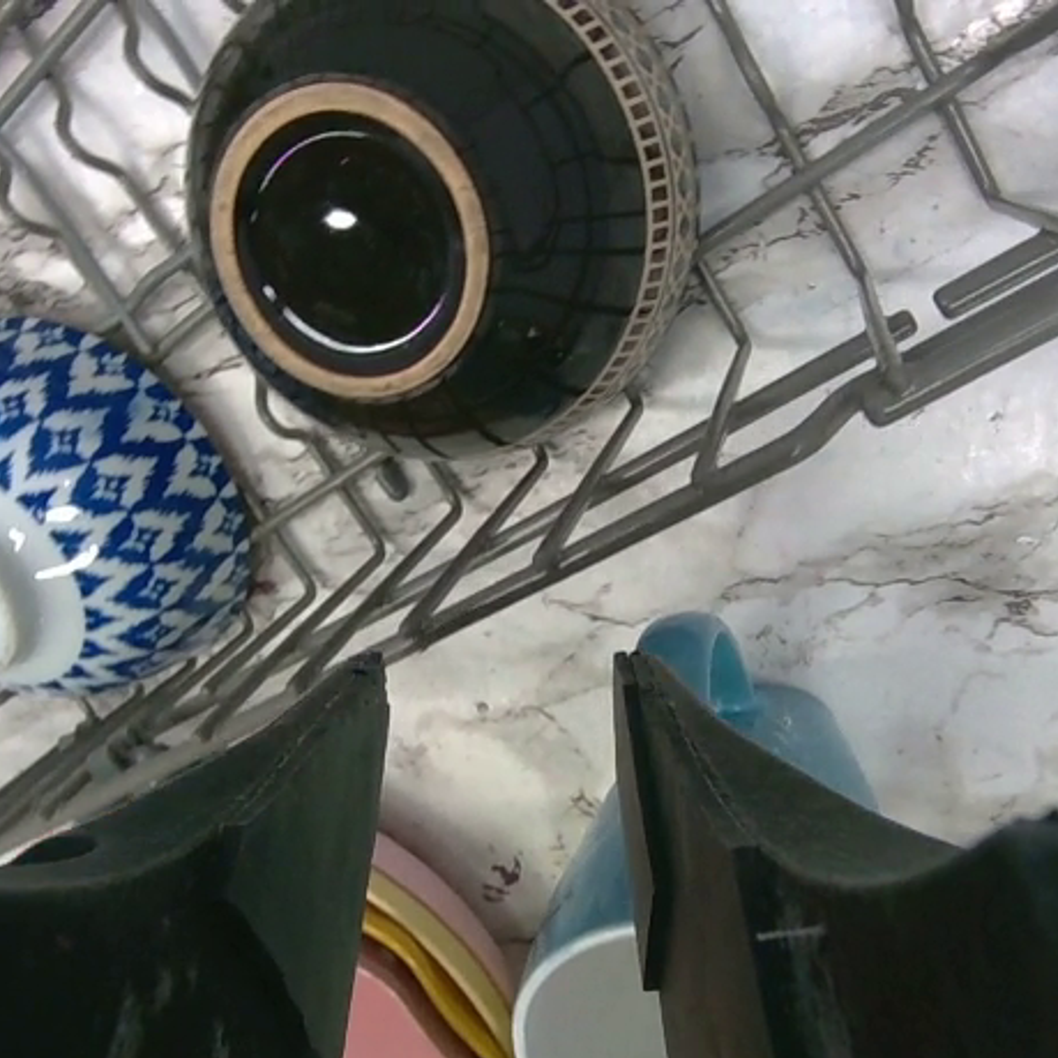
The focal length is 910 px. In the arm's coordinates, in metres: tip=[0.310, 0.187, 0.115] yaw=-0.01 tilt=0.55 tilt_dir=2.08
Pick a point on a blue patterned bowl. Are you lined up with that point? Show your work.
Blue patterned bowl: at (54, 540)
Where the gripper would land: (629, 490)
Gap right in the image ≈ -0.137 m
Gap up in the image ≈ -0.006 m
Image right, in the arm's axes = (cos(yaw), sin(yaw)) = (cos(-0.01), sin(-0.01)) = (1.000, -0.010)
Image up, in the arm's axes = (-sin(yaw), cos(yaw)) = (0.010, 1.000)
Move = gap right × image right + gap up × image up = -0.137 × (1.000, -0.010) + (-0.006) × (0.010, 1.000) = (-0.137, -0.005) m
Target = tip + move = (0.310, 0.187) + (-0.137, -0.005) = (0.173, 0.182) m
Distance to move = √((-0.137)² + (-0.005)²) = 0.137 m
Lined up (within 0.02 m)? 0.137 ≥ 0.02, so no
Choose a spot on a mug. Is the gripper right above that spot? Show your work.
Mug: at (586, 1024)
Where the gripper would land: (629, 490)
Gap right in the image ≈ 0.014 m (as if seen from straight overhead; perspective puts the point's pixel left of the landing spot)
Gap up in the image ≈ -0.078 m
Image right, in the arm's axes = (cos(yaw), sin(yaw)) = (cos(-0.01), sin(-0.01)) = (1.000, -0.010)
Image up, in the arm's axes = (-sin(yaw), cos(yaw)) = (0.010, 1.000)
Move = gap right × image right + gap up × image up = 0.014 × (1.000, -0.010) + (-0.078) × (0.010, 1.000) = (0.013, -0.078) m
Target = tip + move = (0.310, 0.187) + (0.013, -0.078) = (0.323, 0.109) m
Distance to move = √(0.013² + (-0.078)²) = 0.079 m
Lined up (within 0.02 m)? 0.079 ≥ 0.02, so no
